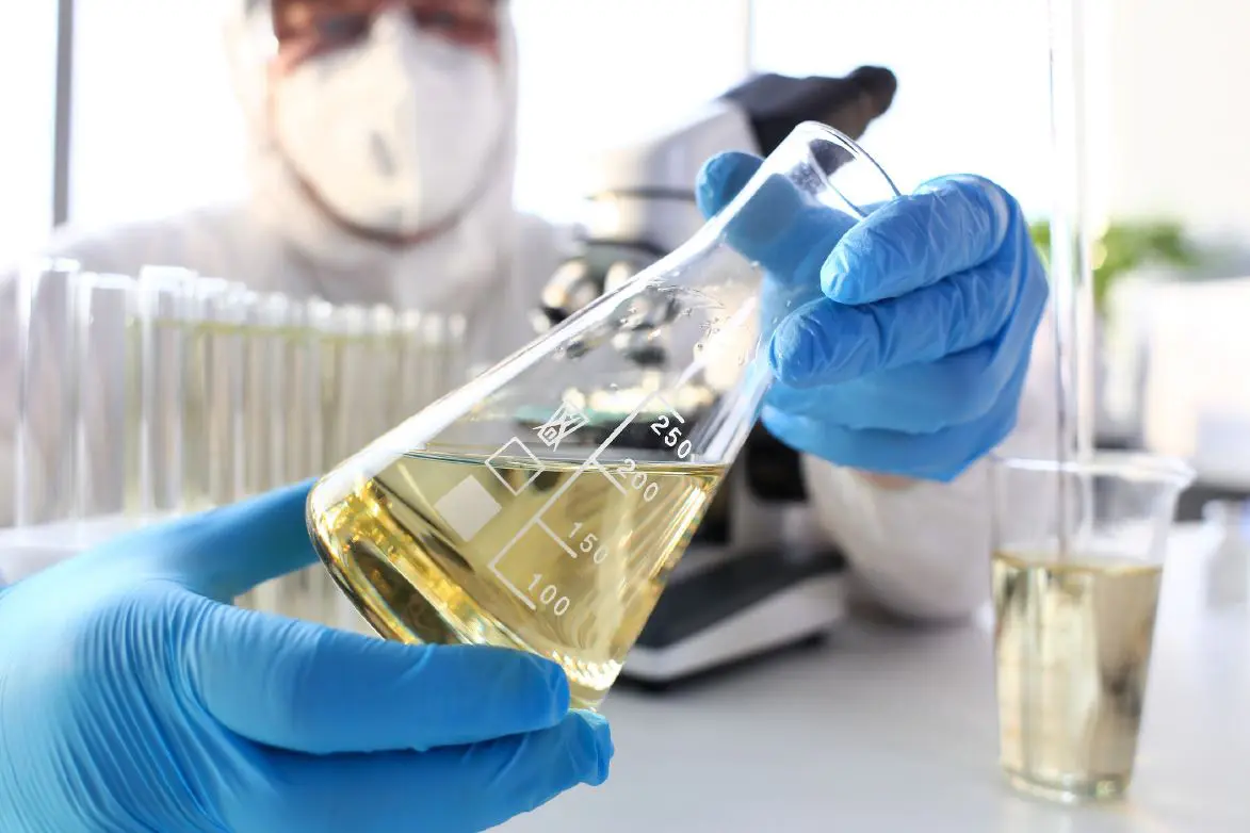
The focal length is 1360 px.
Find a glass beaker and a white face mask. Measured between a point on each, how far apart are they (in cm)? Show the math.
Glass beaker: pixel (584, 443), depth ≈ 28.6 cm
White face mask: pixel (392, 126), depth ≈ 71.1 cm
Gap across the image ≈ 19.4 cm
Depth gap = 71.1 − 28.6 = 42.5 cm
Total distance = √(gap across the image² + depth gap²) = √(19.4² + 42.5²) = 46.7 cm
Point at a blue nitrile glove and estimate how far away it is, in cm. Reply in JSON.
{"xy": [890, 317], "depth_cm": 33.5}
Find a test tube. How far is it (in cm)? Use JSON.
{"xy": [45, 391], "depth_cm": 47.8}
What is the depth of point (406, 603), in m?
0.277
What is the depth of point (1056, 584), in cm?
36.2
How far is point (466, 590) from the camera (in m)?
0.274
